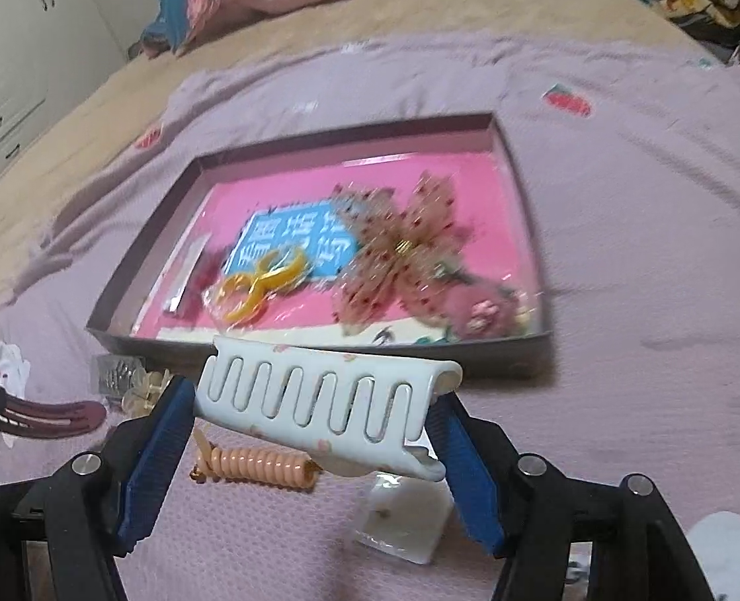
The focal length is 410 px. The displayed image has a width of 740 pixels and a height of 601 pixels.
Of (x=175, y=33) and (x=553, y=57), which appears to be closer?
(x=553, y=57)

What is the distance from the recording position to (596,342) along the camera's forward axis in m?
0.207

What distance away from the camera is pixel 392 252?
9.94 inches

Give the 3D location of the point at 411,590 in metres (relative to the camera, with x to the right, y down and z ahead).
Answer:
(0.025, 0.134, 0.153)

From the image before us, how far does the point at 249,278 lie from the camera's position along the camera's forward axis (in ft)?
0.901

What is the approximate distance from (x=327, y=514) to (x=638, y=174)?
33.7 centimetres

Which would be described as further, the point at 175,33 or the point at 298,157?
the point at 175,33

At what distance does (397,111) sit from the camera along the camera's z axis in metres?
0.404

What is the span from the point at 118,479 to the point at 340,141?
34.4cm

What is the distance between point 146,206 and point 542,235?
395mm

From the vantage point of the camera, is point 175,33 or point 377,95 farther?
point 175,33

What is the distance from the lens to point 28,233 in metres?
0.497

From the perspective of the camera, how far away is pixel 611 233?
250mm

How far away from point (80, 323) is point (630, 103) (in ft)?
2.002

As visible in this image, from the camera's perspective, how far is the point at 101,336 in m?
0.242

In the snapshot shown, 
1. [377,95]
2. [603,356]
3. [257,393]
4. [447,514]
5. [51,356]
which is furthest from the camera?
[377,95]

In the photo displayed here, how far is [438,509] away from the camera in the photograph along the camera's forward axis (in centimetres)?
17.1

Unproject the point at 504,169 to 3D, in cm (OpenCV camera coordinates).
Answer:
(10.9, -10.1, 29.8)

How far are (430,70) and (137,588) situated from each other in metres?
0.592

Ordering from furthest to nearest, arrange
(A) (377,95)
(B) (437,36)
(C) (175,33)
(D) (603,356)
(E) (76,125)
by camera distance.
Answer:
(C) (175,33) > (E) (76,125) > (B) (437,36) > (A) (377,95) > (D) (603,356)

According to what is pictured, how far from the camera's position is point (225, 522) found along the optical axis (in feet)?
0.611

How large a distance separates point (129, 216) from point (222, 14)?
3.437 feet

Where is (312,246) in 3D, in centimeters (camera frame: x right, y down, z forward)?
(-4.3, -4.0, 30.0)
